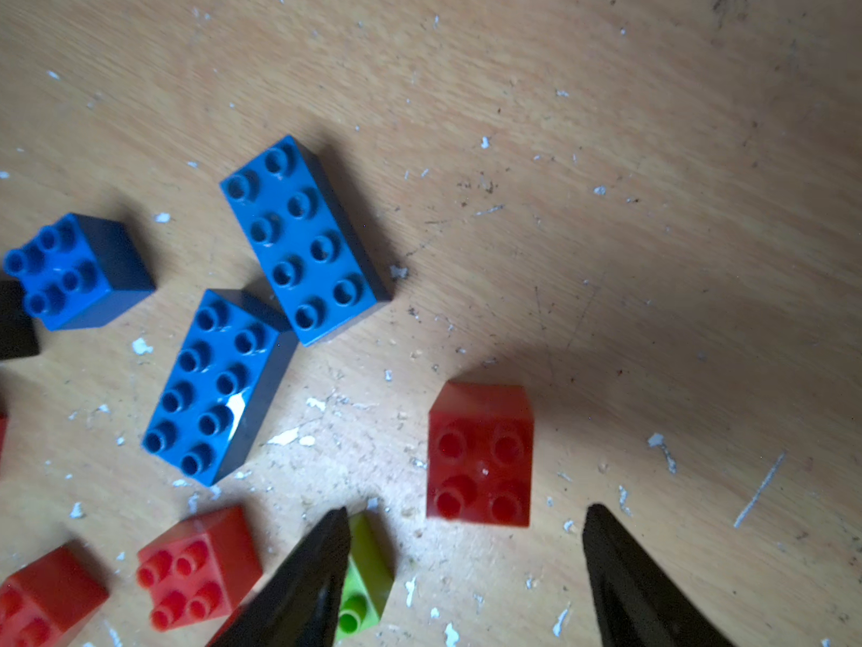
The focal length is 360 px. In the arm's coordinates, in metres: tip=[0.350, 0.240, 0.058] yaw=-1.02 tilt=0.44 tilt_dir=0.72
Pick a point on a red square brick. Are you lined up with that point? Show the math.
Red square brick: pixel (479, 453)
Spot straight below the gripper: (460, 510)
Error right in the image ≈ 0.005 m
Error up in the image ≈ 0.014 m
Image right, in the arm's axes = (cos(yaw), sin(yaw)) = (cos(-1.02), sin(-1.02)) = (0.523, -0.852)
Image up, in the arm's axes = (-sin(yaw), cos(yaw)) = (0.852, 0.523)
Move = error right * image right + error up * image up = 0.005 * (0.523, -0.852) + 0.014 * (0.852, 0.523) = (0.015, 0.003) m
Target = tip + move = (0.350, 0.240) + (0.015, 0.003) = (0.365, 0.243) m
Length of the move = sqrt(0.015^2 + 0.003^2) = 0.015 m
Lined up (within 0.02 m)? 0.015 < 0.02, so yes
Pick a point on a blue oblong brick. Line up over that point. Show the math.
Blue oblong brick: pixel (218, 386)
Spot straight below the gripper: (460, 510)
Error right in the image ≈ -0.088 m
Error up in the image ≈ 0.026 m
Image right, in the arm's axes = (cos(yaw), sin(yaw)) = (cos(-1.02), sin(-1.02)) = (0.523, -0.852)
Image up, in the arm's axes = (-sin(yaw), cos(yaw)) = (0.852, 0.523)
Move = error right * image right + error up * image up = -0.088 * (0.523, -0.852) + 0.026 * (0.852, 0.523) = (-0.024, 0.089) m
Target = tip + move = (0.350, 0.240) + (-0.024, 0.089) = (0.326, 0.329) m
Length of the move = sqrt((-0.024)^2 + 0.089^2) = 0.092 m
Lined up to begin with (within 0.02 m)? 0.092 >= 0.02, so no
